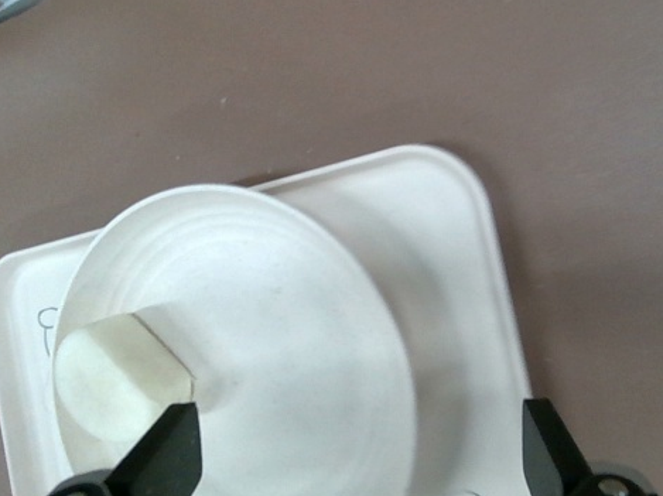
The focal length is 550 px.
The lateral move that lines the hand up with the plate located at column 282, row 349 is 4.6 centimetres left.
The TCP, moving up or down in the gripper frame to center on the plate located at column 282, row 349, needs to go 2.2 centimetres down.
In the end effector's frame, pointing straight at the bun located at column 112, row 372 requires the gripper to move down.
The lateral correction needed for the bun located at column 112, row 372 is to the left.
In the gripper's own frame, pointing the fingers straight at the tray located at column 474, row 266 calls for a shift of 4.5 centimetres right and 2.6 centimetres up.
